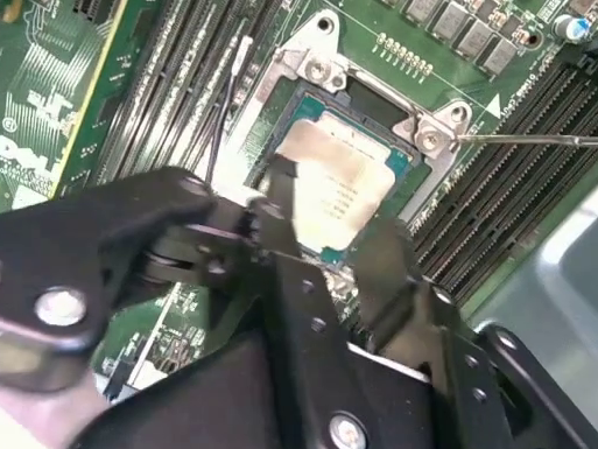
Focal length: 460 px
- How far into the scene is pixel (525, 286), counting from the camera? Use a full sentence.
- The z-distance from the camera to pixel (525, 286) is 19cm.
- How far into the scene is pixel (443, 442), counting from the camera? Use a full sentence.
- The z-distance from the camera to pixel (443, 442) is 8cm.
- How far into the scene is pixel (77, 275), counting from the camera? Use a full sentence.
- The z-distance from the camera to pixel (77, 275) is 7cm.
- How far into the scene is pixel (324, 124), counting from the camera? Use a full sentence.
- The z-distance from the camera to pixel (324, 124) is 16cm.
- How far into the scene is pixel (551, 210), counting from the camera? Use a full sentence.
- The z-distance from the camera to pixel (551, 210) is 18cm.
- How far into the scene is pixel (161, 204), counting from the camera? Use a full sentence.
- The z-distance from the camera to pixel (161, 204) is 10cm.
